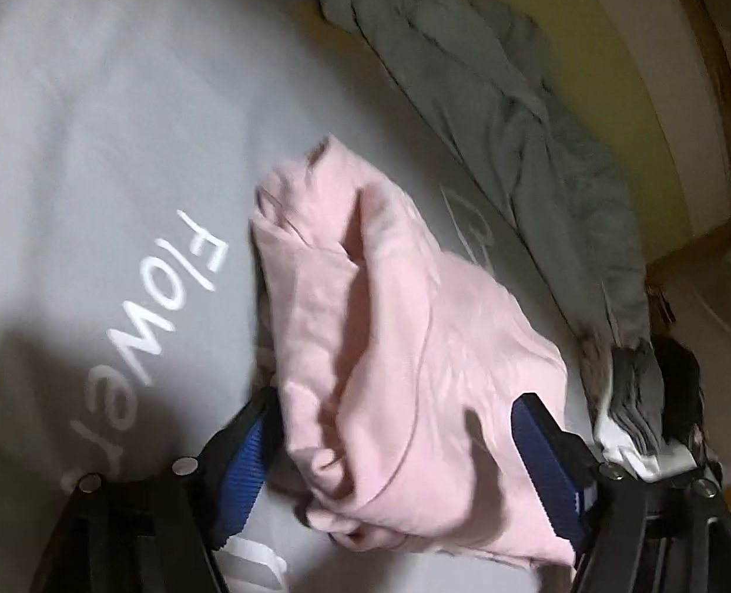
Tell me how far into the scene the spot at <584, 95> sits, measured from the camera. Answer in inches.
Approximately 31.2 in.
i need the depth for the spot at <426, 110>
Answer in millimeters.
Approximately 463 mm.
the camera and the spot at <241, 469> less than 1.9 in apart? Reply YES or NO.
NO.
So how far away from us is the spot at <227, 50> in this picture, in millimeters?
Approximately 171 mm.
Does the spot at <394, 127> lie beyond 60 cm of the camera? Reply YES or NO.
NO.
